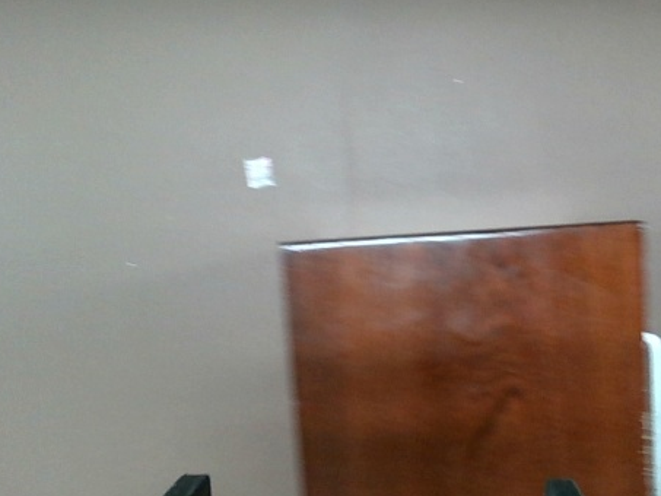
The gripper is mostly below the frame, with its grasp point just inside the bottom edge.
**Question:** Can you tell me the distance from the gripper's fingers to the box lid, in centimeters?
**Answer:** 24.7

